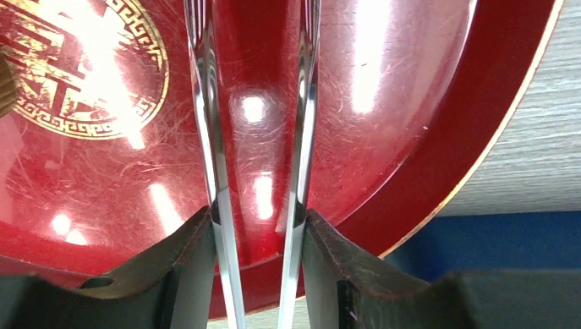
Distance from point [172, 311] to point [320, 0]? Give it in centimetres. My estimate is 10.3 cm.
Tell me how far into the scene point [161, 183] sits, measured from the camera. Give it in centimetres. About 16.8 cm from the camera.
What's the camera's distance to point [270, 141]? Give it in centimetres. I'd say 15.7 cm.
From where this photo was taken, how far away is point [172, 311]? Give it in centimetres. Around 7.1 cm.
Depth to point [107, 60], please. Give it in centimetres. I'd say 12.6 cm.
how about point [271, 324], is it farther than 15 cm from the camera Yep
